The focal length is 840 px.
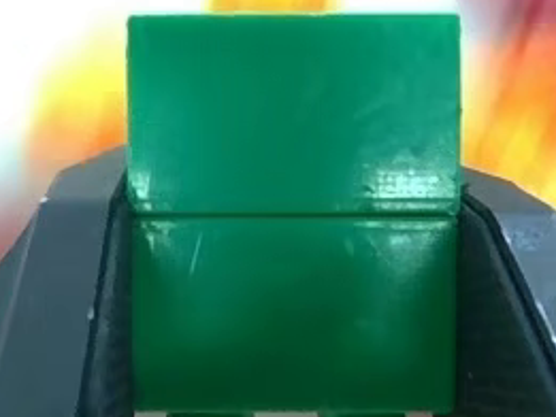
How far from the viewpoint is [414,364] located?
3.19 inches

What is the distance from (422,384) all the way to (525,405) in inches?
0.59

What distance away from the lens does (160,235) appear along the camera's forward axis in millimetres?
82

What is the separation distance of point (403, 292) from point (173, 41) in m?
0.033

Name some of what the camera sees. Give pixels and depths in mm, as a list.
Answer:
- green block (292, 232): 82 mm

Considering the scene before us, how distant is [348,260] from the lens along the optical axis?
0.082 m

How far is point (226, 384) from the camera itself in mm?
82

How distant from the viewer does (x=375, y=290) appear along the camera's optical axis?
8.1 centimetres

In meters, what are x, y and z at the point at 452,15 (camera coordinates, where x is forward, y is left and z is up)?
(0.082, -0.017, 0.019)

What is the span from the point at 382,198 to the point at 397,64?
0.013 metres

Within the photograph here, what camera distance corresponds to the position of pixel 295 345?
8.2 centimetres

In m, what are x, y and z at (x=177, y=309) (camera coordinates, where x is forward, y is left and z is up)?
(0.082, 0.010, -0.010)

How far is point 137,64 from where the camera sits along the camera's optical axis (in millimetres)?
82

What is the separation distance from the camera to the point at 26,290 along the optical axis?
6.7cm
